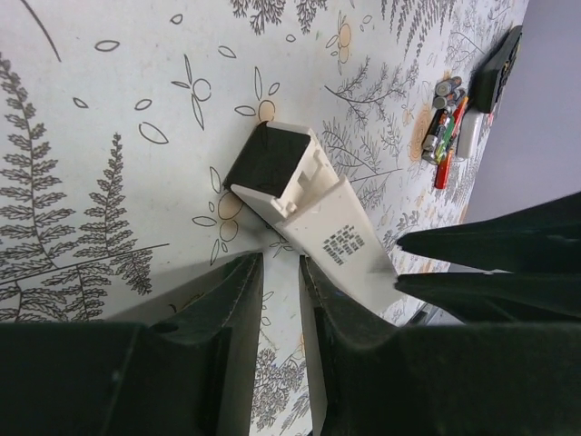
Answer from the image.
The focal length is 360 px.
Compare the depth of pixel 575,165 and pixel 304,55. Which is farther? -> pixel 575,165
So is pixel 342,79 further from the camera than 100 millimeters, would you say? Reply YES or NO. -> YES
Kindly provide the distance between pixel 245,87 and pixel 95,53. [mm] Leave out the unit. -> 50
closer to camera: pixel 95,53 or pixel 144,236? -> pixel 95,53
pixel 245,87 or pixel 514,110 nearer to camera -> pixel 245,87
Measure pixel 514,110 to pixel 342,79, straight line. [mm] Leave out the unit. -> 564
